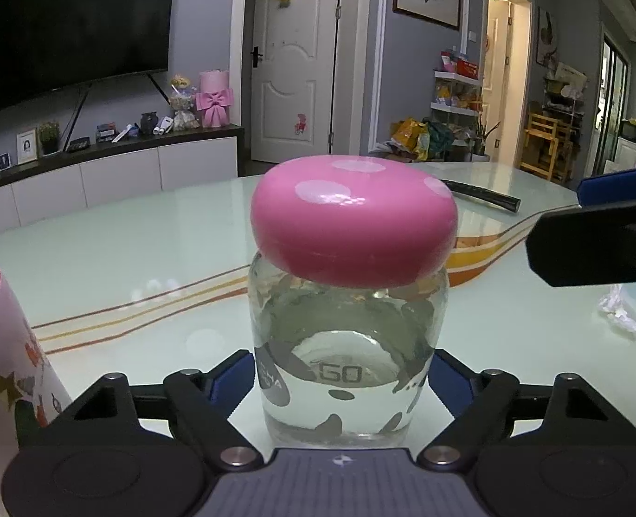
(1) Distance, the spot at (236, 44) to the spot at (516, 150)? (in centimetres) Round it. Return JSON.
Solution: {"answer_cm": 274}
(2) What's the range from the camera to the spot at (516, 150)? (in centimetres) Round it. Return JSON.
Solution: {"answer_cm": 292}
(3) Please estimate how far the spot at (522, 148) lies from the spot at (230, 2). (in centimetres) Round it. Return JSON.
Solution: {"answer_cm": 298}
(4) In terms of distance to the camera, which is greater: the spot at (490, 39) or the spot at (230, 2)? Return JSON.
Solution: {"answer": "spot at (490, 39)"}
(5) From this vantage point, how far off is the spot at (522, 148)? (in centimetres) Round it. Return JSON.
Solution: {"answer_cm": 297}
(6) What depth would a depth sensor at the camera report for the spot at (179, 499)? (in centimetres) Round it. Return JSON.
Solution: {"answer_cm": 5}
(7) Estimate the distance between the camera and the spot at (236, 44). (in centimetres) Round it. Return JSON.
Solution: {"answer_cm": 158}
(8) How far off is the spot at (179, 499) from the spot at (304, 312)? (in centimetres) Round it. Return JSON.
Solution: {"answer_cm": 5}
